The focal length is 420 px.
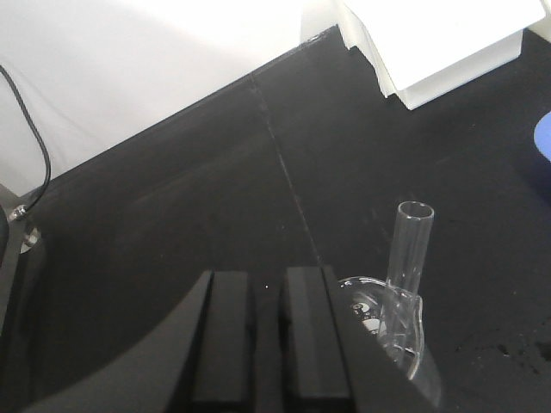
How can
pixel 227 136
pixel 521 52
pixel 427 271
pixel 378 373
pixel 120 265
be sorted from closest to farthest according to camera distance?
pixel 378 373 < pixel 427 271 < pixel 521 52 < pixel 120 265 < pixel 227 136

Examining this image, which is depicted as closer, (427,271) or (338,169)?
(427,271)

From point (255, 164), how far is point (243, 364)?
0.49 metres

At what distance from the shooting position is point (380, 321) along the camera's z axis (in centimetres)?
28.1

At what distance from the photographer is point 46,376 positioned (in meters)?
0.49

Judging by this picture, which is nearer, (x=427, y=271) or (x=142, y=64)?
(x=427, y=271)

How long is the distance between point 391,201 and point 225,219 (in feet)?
0.65

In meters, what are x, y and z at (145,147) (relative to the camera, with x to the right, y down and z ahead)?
(-0.197, -0.073, 0.712)

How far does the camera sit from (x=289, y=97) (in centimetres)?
62.2

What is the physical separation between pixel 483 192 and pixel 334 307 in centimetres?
35.4

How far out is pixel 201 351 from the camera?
3.23 inches

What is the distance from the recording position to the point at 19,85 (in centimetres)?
63.6

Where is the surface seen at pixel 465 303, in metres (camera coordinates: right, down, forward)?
(0.160, 0.089, 0.342)

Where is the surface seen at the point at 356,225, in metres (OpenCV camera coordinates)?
(0.094, 0.035, 0.432)

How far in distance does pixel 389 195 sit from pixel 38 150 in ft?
1.89

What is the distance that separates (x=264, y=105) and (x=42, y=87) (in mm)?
334

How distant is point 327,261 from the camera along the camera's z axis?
0.42 m

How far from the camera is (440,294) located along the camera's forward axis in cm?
35.4

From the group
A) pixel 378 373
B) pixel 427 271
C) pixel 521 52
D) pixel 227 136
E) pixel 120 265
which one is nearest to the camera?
pixel 378 373

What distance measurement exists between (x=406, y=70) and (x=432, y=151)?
8.7 cm

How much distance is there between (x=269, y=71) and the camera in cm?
69.3

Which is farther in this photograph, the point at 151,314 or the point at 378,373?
the point at 151,314

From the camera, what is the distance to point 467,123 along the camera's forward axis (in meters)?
0.45
